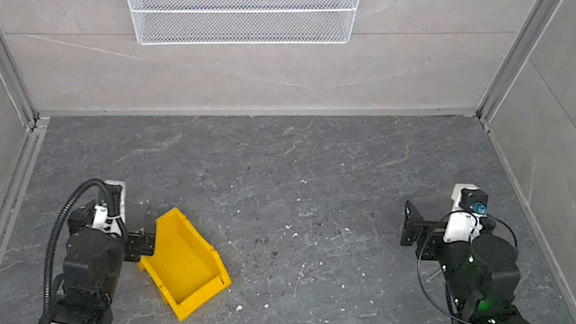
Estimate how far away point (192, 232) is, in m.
0.929
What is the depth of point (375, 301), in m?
0.916
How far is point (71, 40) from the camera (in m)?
1.102
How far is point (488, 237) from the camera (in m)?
0.663
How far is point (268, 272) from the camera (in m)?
0.956
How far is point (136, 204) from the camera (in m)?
1.060
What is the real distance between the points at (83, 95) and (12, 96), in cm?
16.8
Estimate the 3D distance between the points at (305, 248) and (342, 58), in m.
0.467
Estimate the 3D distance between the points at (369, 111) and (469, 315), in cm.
70.0
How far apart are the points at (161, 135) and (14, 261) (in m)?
0.436
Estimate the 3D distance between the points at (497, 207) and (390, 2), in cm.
50.7
